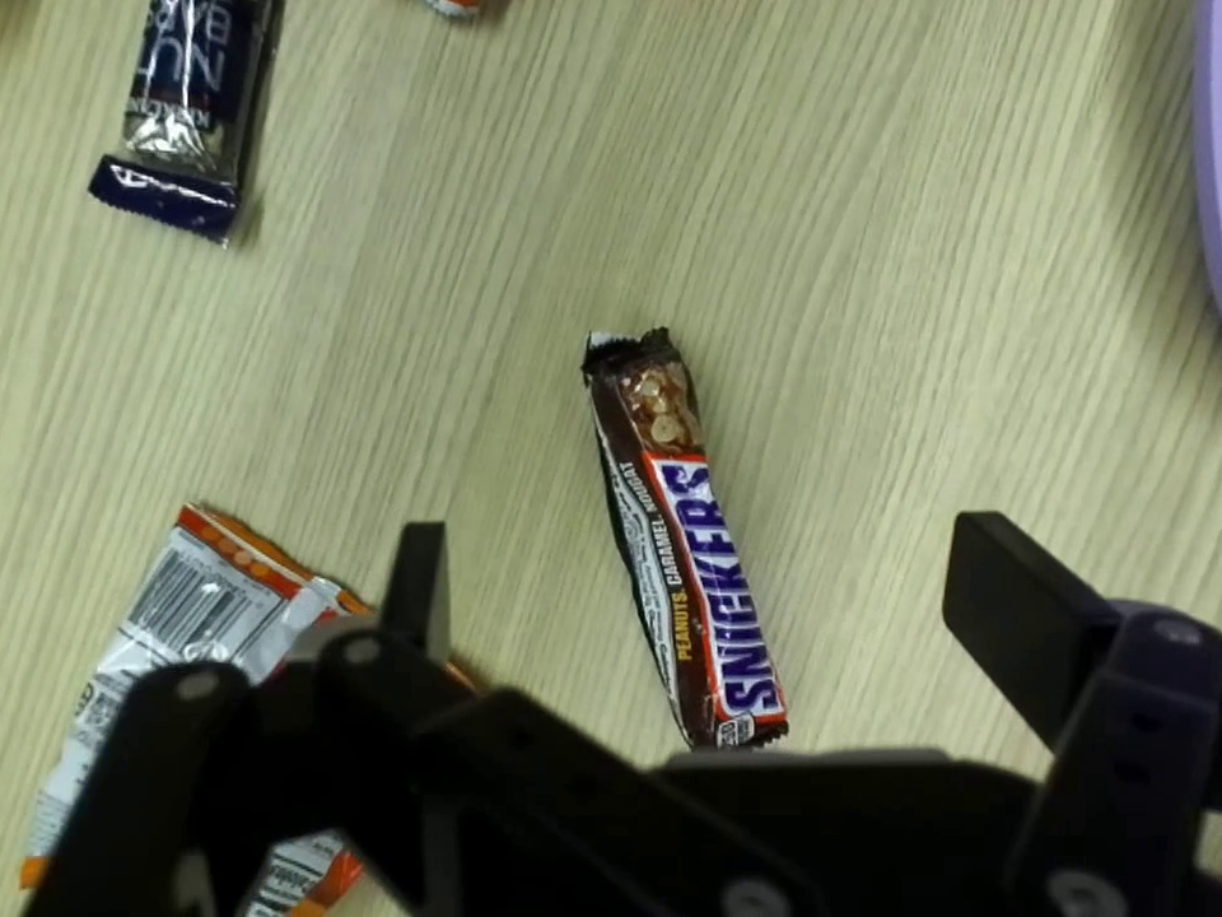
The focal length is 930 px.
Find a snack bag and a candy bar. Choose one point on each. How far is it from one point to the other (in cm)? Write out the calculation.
Snack bag: pixel (211, 613), depth ≈ 27.6 cm
Candy bar: pixel (699, 562), depth ≈ 26.3 cm
Difference across the image ≈ 14.3 cm
Depth difference = 27.6 - 26.3 = 1.3 cm
Distance = sqrt(difference across the image^2 + depth difference^2) = sqrt(14.3^2 + 1.3^2) = 14.4 cm
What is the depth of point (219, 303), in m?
0.304
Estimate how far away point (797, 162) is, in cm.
28.5
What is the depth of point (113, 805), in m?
0.090
